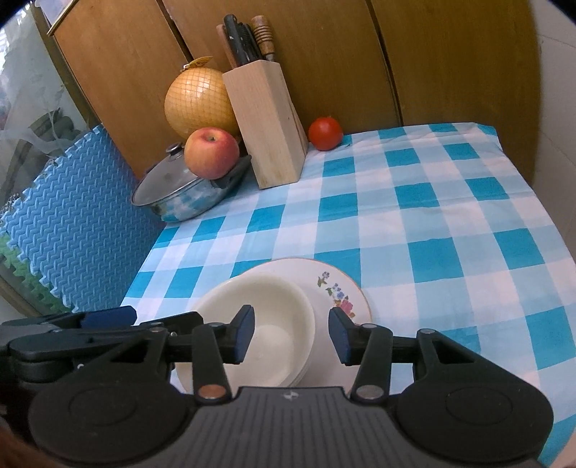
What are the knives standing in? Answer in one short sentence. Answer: The knives are standing in a light wooden block.
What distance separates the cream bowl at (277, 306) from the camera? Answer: 8.8 in
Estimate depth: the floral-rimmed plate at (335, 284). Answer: 9.6 in
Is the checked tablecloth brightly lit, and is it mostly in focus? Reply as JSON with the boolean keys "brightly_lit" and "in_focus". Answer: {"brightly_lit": true, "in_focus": true}
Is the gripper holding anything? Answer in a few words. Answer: Nothing clearly held; jaws open
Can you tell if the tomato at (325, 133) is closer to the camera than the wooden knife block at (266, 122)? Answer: No
